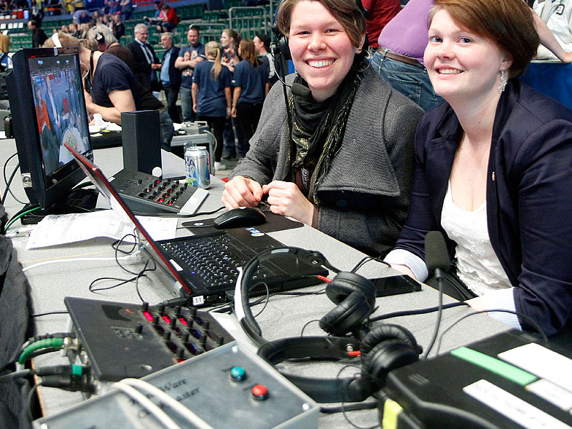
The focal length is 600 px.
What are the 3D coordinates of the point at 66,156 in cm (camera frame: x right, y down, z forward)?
(-65, -17, 183)

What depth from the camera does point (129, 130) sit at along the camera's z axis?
209 cm

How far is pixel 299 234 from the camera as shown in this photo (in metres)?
1.55

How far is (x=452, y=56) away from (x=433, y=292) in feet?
1.76

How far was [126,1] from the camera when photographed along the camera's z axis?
17418 millimetres

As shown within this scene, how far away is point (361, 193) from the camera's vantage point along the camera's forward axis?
63.2 inches

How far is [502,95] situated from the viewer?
53.1 inches

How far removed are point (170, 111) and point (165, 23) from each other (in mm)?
4157

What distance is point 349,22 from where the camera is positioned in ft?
5.46

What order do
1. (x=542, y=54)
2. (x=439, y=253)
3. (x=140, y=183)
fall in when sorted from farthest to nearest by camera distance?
(x=542, y=54) → (x=140, y=183) → (x=439, y=253)

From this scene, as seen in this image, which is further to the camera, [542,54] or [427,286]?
[542,54]

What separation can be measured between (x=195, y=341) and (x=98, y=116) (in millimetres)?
2947

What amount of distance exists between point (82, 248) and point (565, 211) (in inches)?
42.9

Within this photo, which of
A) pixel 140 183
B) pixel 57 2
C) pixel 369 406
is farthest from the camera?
pixel 57 2

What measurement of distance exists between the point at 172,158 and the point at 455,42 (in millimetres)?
1518

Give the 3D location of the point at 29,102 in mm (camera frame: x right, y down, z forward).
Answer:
(-622, -273, 1492)

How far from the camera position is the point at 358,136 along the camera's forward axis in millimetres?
1644

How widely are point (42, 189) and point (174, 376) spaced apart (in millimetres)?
1060

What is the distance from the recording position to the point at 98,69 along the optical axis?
3.63 m

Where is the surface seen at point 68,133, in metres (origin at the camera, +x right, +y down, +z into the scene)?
(-0.66, -0.24, 1.85)

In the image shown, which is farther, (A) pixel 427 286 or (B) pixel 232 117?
(B) pixel 232 117

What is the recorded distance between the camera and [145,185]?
191 centimetres

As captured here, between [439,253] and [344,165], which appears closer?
[439,253]
